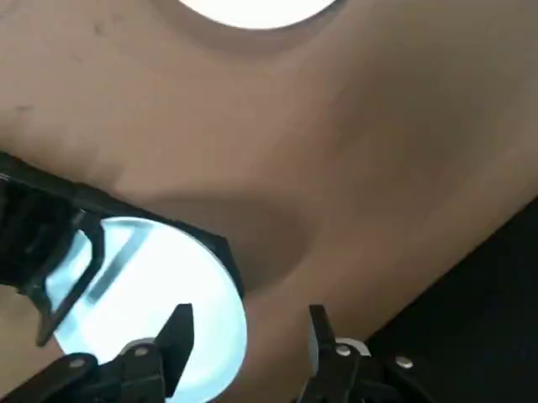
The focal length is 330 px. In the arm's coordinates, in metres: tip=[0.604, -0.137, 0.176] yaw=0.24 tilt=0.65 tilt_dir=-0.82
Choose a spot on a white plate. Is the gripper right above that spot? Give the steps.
White plate: at (169, 270)
Where the gripper would land: (191, 152)
Offset right in the picture ≈ -0.042 m
Offset up in the picture ≈ -0.094 m
Picture right, in the arm's axes = (cos(yaw), sin(yaw)) = (cos(0.24), sin(0.24)) = (0.971, 0.238)
Picture up, in the arm's axes = (-sin(yaw), cos(yaw)) = (-0.238, 0.971)
Move = offset right * picture right + offset up * picture up = -0.042 * (0.971, 0.238) + (-0.094) * (-0.238, 0.971) = (-0.018, -0.101) m
Target = tip + move = (0.604, -0.137) + (-0.018, -0.101) = (0.586, -0.238) m
Length of the move = sqrt((-0.018)^2 + (-0.101)^2) = 0.103 m
Lined up (within 0.02 m)? 0.103 >= 0.02, so no
